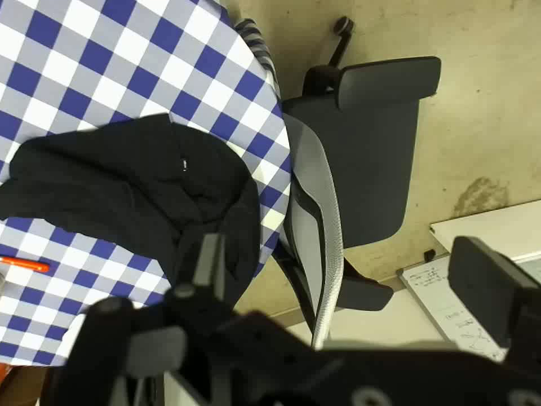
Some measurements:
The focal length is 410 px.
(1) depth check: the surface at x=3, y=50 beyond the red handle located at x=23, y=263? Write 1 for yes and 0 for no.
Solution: 0
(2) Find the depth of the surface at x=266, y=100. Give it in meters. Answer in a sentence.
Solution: Looking through the camera, the surface at x=266, y=100 is about 0.749 m away.
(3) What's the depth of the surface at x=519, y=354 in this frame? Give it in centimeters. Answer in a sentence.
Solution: Looking through the camera, the surface at x=519, y=354 is about 8.8 cm away.
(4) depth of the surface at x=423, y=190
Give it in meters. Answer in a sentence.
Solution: The z-distance from the camera to the surface at x=423, y=190 is 2.097 m.
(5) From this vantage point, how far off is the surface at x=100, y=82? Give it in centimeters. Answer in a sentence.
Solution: The distance between the lens and the surface at x=100, y=82 is 67.4 cm.
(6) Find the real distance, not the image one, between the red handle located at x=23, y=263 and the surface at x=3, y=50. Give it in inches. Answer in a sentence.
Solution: The distance of the red handle located at x=23, y=263 from the surface at x=3, y=50 is about 16.0 in.
